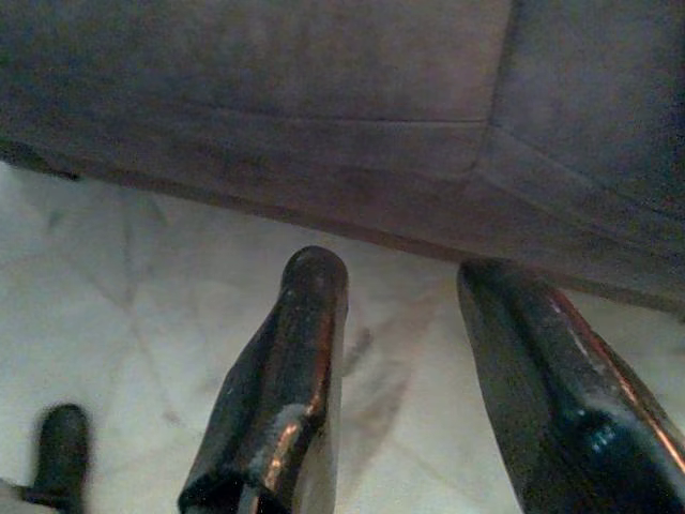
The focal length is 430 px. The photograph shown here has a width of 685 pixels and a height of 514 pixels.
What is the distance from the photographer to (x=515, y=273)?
84mm

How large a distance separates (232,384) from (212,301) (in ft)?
2.23

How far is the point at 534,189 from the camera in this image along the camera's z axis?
368 millimetres

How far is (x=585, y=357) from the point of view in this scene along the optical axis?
0.06 metres

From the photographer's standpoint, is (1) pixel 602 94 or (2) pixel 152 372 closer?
(1) pixel 602 94

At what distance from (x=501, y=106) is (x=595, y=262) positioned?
0.19 metres

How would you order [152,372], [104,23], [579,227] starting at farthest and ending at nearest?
[152,372] > [579,227] > [104,23]

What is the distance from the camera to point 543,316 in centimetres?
7.0

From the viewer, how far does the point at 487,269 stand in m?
0.09

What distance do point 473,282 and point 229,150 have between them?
0.32 m

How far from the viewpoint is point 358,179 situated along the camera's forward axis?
0.38m

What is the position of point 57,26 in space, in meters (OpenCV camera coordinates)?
(-0.212, -0.165, 0.325)

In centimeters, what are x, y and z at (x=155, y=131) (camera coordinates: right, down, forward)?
(-15.7, -9.8, 36.5)

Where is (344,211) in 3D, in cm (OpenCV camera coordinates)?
(0.2, -3.6, 42.6)

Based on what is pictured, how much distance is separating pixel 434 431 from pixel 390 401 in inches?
3.28

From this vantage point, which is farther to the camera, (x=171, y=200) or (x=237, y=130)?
(x=171, y=200)

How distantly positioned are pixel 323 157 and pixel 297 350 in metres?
0.32

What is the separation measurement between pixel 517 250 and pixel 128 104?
0.38 m

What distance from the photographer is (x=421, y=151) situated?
1.181ft

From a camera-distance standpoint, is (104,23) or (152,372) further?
(152,372)

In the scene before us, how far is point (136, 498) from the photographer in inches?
24.00

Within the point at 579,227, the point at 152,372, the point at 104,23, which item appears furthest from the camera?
the point at 152,372

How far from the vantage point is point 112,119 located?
14.18 inches
